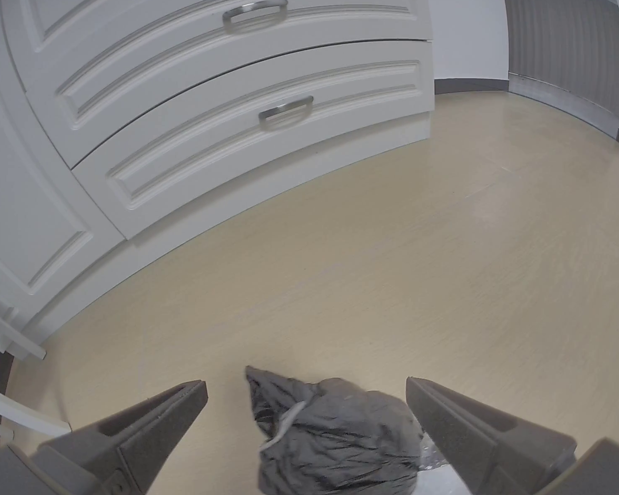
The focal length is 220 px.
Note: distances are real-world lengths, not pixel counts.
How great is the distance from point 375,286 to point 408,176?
0.29m

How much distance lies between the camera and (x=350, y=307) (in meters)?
0.25

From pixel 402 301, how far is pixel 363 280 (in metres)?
0.06

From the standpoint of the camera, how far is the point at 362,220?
0.35m

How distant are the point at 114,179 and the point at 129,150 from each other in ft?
0.20

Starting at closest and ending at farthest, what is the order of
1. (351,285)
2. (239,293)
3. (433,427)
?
(433,427)
(351,285)
(239,293)

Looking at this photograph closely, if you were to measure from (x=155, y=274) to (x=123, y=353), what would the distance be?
17.9cm

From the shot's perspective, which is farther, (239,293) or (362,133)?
(362,133)

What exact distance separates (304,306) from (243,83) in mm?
373

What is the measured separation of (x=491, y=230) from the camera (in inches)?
10.87

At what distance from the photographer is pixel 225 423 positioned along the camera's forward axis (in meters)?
0.17

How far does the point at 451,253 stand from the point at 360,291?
0.14m

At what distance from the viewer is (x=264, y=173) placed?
437 mm

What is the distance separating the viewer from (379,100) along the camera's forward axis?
0.43 m

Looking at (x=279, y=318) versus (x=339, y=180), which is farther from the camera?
(x=339, y=180)

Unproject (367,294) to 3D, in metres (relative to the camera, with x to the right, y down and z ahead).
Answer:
(0.071, 0.056, 0.253)

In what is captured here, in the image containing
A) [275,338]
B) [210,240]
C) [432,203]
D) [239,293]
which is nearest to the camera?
[275,338]

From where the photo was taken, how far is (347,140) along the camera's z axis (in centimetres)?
46.7

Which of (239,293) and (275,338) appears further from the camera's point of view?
(239,293)

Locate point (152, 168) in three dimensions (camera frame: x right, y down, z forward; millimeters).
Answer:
(-277, -150, 327)

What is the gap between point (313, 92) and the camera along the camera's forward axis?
14.57 inches

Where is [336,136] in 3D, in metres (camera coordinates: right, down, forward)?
(0.059, -0.242, 0.448)

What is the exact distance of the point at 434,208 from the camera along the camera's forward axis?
338mm
